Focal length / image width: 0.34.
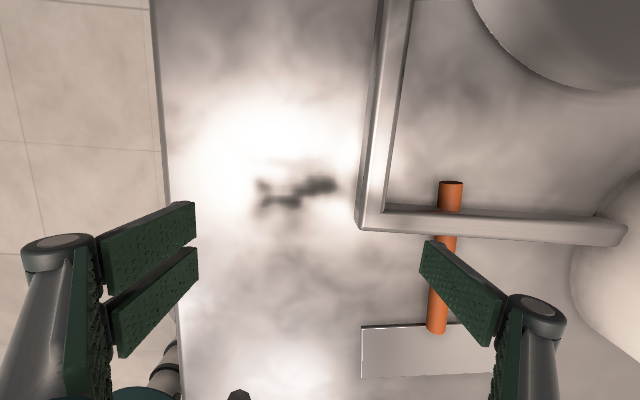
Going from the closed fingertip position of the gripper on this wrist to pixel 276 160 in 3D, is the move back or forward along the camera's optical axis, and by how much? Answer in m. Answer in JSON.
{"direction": "forward", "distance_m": 0.074}

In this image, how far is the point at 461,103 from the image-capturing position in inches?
9.27

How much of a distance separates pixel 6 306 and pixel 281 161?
2146 mm

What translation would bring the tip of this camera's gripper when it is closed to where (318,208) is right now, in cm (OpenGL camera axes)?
(0.5, 2.7, -8.7)

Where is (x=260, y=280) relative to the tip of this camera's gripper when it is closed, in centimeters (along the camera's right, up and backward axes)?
(-6.4, -5.9, -10.7)

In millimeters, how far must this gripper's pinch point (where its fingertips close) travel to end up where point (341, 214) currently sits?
96

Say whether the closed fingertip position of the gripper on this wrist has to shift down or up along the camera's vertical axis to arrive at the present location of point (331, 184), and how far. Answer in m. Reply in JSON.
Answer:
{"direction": "up", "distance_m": 0.053}

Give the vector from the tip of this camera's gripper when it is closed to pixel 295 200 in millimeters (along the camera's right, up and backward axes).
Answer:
(-20, 36, -84)

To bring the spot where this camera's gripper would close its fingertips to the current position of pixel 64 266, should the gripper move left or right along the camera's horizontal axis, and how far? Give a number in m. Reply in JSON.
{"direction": "left", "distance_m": 0.079}

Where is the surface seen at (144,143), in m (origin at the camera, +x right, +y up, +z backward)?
(-0.846, 0.272, -1.133)

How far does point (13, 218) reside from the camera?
1.210 m

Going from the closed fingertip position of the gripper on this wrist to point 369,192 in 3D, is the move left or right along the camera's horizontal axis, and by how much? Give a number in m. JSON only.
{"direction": "right", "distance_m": 0.053}

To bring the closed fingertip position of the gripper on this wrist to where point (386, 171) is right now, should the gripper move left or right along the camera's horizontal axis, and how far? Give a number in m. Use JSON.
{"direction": "right", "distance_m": 0.068}

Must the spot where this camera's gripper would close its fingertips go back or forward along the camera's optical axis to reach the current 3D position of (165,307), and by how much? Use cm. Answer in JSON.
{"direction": "back", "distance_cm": 3.5}

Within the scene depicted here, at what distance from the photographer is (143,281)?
0.126 m

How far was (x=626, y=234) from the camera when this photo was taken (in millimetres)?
234

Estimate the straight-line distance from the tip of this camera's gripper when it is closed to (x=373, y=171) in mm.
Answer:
94

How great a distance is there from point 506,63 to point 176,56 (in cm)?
31.6

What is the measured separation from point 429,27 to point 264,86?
16.4 centimetres

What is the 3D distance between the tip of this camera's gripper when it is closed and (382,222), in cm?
8.8
